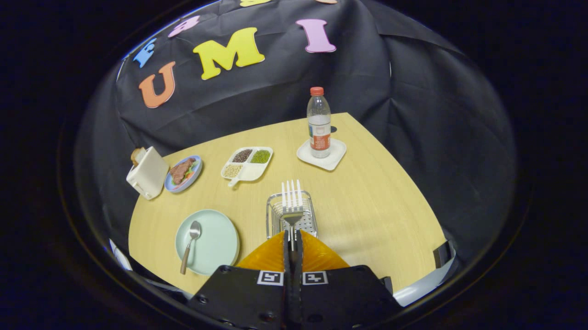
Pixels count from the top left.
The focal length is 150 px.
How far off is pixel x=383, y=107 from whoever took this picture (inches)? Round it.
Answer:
29 in
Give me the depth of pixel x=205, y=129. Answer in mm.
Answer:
717 mm
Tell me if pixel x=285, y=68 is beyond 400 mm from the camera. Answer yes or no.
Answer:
yes
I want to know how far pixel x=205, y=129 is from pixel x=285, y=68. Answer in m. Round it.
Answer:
0.60 m
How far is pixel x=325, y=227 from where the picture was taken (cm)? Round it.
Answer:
28 cm
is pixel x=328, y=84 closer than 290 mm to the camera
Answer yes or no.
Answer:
no
